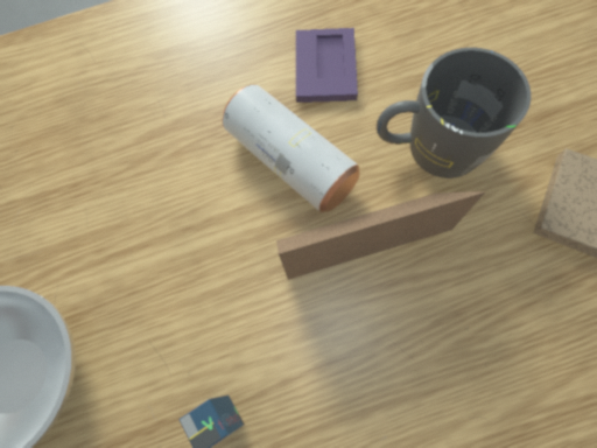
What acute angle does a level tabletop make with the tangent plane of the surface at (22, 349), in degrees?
0
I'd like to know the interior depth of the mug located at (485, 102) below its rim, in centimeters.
8.4
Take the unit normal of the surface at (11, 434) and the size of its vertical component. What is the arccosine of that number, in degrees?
32
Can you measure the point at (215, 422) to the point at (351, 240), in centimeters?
15.9
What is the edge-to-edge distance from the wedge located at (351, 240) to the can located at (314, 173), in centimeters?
1.3
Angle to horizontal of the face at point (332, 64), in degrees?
0
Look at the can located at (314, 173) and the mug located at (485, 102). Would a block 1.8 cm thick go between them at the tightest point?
Yes.
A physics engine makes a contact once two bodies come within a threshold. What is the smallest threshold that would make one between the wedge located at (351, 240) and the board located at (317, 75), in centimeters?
12.0
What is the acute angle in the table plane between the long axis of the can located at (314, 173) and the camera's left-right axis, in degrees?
44
